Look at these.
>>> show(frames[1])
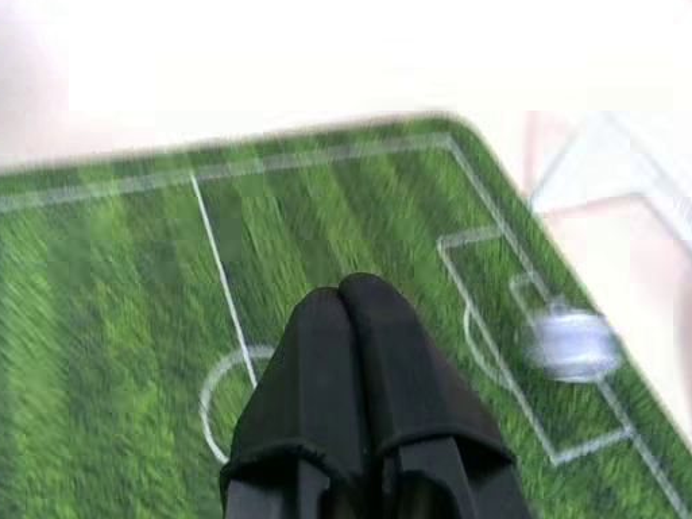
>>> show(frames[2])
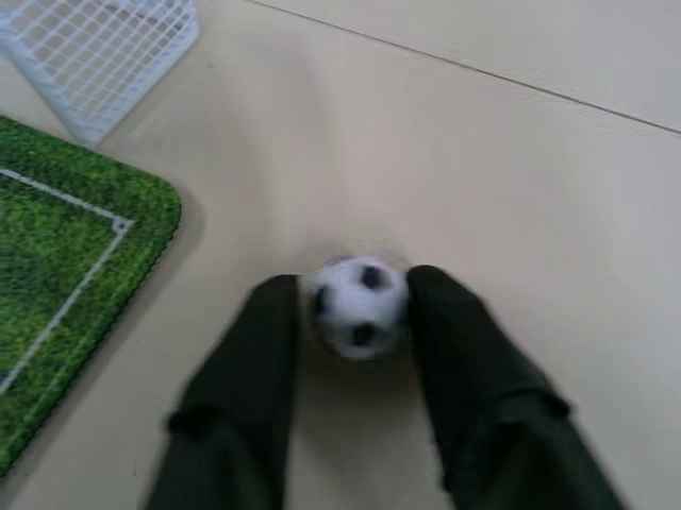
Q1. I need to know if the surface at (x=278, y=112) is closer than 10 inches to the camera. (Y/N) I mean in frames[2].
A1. Y

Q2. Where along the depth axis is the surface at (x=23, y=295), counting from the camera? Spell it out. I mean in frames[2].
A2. four inches

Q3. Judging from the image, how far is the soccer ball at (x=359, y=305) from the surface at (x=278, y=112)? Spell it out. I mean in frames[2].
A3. three inches

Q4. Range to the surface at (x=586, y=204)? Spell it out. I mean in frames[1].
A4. nine inches

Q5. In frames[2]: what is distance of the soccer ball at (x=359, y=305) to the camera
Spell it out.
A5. three inches

